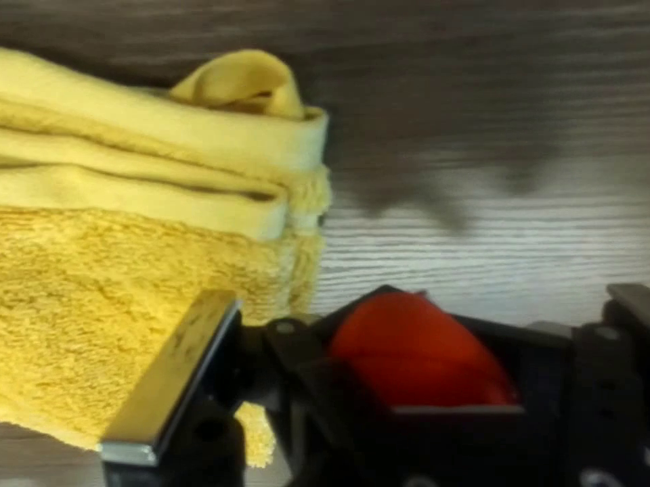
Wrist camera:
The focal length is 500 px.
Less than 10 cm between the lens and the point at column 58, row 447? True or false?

False

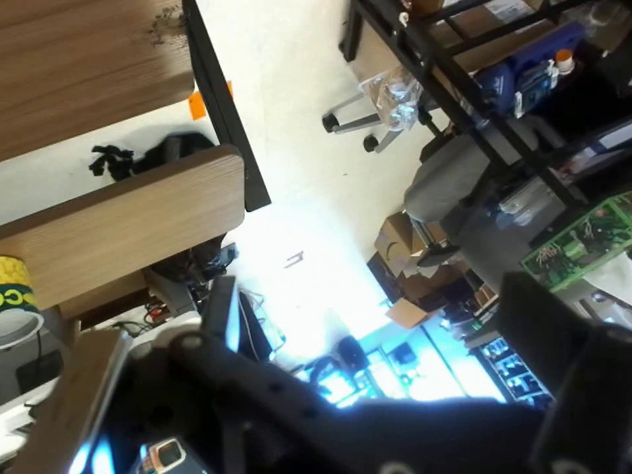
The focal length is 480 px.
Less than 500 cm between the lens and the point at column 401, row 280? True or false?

True

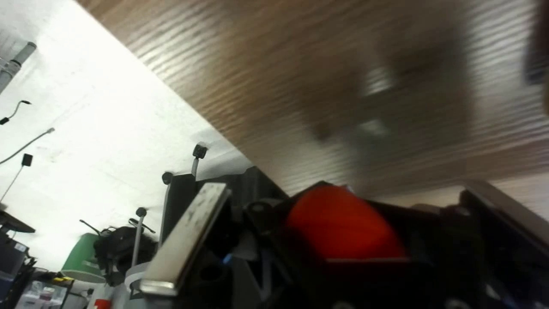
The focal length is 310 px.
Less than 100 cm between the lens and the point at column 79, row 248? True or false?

False

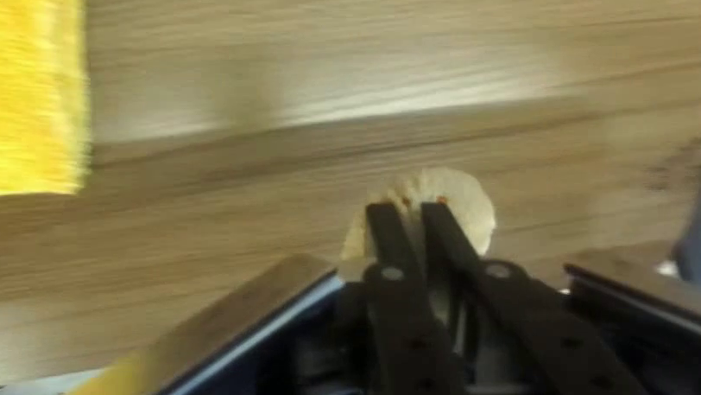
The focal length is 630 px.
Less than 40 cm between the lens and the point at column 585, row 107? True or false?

True

